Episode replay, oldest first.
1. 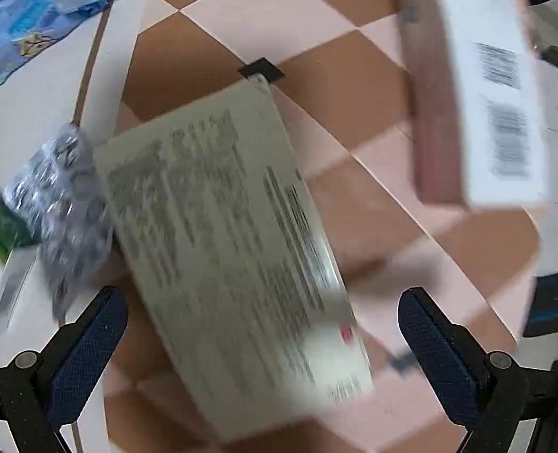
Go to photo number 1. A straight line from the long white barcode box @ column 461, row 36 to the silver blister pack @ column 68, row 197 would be 6.9 inches long.
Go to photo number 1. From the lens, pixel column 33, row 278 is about 4.8 inches away.
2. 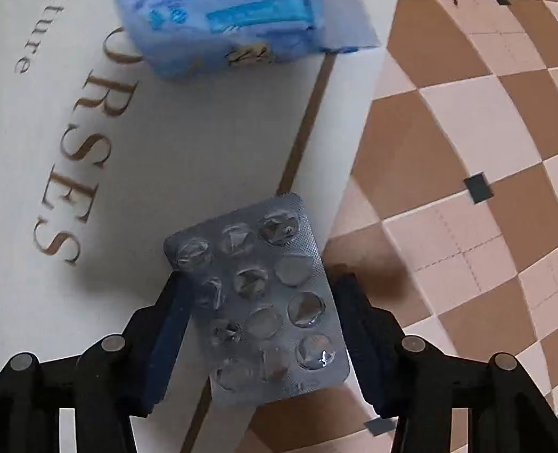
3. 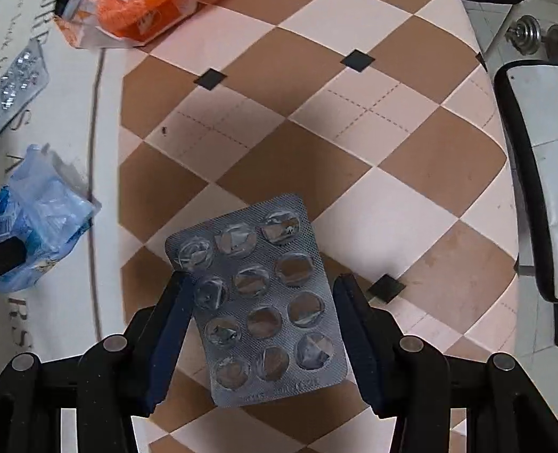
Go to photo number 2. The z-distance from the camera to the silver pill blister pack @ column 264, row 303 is 4.6 inches.
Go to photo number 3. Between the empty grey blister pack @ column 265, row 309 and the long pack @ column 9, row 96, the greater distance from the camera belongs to the long pack.
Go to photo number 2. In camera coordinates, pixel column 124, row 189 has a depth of 4.5 inches.
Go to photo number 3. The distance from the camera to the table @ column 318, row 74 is 6.5 inches.
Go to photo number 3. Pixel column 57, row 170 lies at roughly 7.3 inches from the camera.
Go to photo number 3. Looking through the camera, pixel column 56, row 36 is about 7.7 inches away.
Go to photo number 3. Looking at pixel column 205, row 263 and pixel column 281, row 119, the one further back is pixel column 281, row 119.
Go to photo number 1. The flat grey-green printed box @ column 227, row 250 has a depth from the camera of 4.8 inches.
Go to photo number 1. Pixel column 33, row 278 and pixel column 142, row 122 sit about 3.6 inches from each other.
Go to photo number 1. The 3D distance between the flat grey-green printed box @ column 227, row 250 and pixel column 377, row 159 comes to 2.7 inches.
